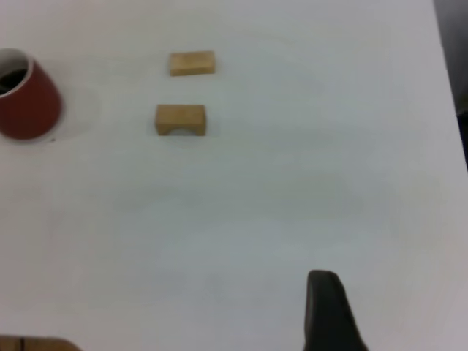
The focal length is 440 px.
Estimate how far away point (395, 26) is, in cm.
65.9
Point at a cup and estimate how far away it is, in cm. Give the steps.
Location: (25, 102)
Edges: (31, 56), (31, 139)
Size in pixels = 139 − 56 = 83 px
Actual size ≈ 10.7 cm
Depth = focal length × actual size / size in pixels = 440 × 10.7 / 83 = 56.7 cm
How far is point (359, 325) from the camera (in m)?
0.46
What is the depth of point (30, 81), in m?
0.53
